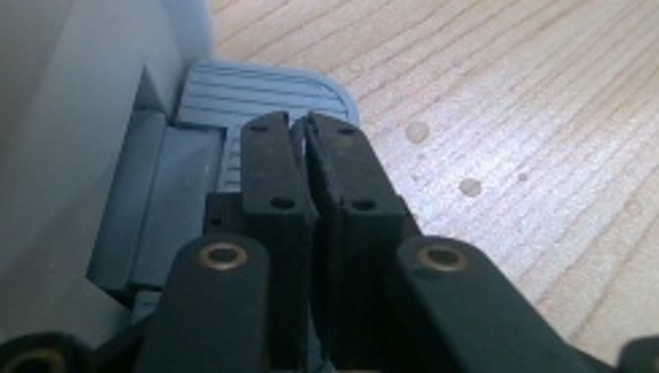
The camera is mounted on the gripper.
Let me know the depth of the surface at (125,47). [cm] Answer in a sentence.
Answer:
The estimated depth of the surface at (125,47) from the camera is 9.6 centimeters.
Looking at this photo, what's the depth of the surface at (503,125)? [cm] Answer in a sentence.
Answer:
Looking through the camera, the surface at (503,125) is about 13.6 centimeters away.
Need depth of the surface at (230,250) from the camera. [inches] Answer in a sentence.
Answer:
Seen from the camera, the surface at (230,250) lies at a depth of 2.8 inches.
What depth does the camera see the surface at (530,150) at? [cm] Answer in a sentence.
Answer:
Looking through the camera, the surface at (530,150) is about 13.3 centimeters away.
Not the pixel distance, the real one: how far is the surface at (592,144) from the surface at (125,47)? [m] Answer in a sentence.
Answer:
The Euclidean distance from the surface at (592,144) to the surface at (125,47) measures 0.099 meters.
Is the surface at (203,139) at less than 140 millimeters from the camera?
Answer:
Yes
